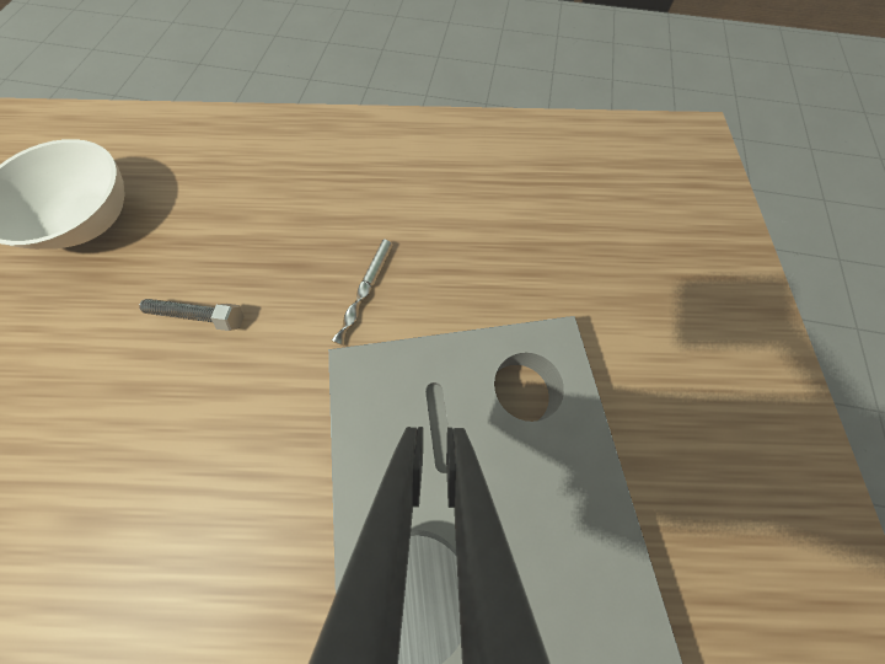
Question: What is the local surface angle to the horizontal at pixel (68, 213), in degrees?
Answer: 0

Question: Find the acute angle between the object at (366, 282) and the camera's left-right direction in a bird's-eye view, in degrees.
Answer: 70

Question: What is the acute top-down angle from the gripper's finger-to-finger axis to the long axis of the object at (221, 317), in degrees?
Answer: 7

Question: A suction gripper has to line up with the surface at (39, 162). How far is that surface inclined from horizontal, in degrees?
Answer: 65

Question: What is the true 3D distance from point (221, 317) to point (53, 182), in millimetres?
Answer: 188

